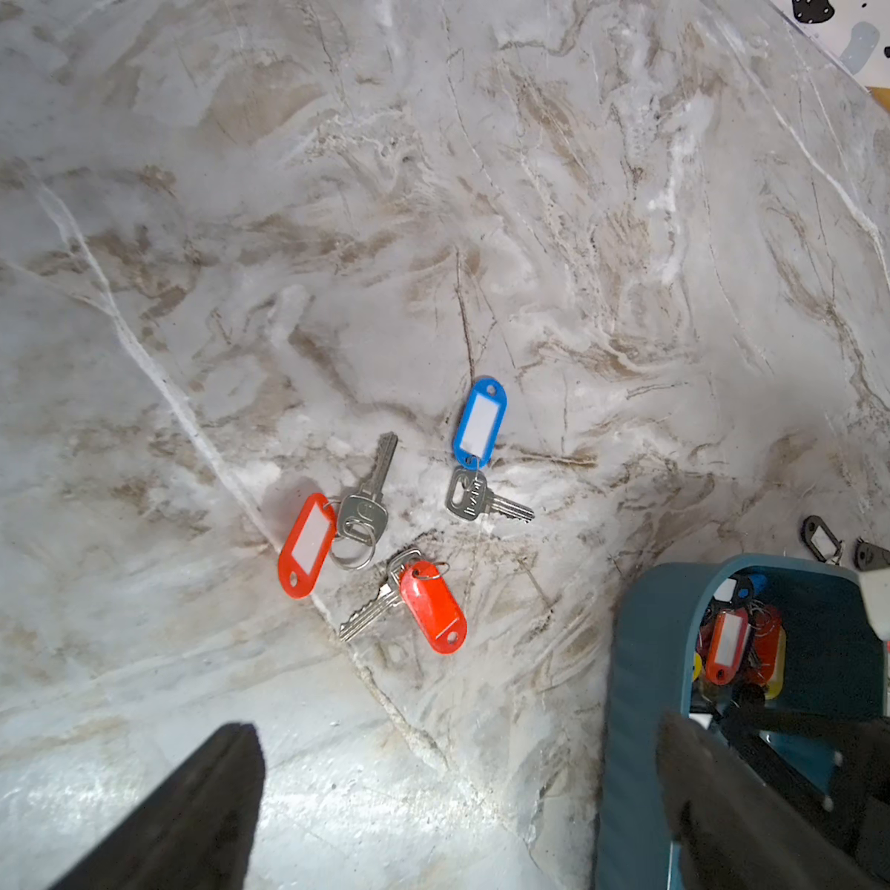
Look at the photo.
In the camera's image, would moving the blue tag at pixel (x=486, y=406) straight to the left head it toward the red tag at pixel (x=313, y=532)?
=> yes
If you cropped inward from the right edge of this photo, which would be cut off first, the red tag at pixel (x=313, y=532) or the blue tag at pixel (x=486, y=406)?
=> the blue tag
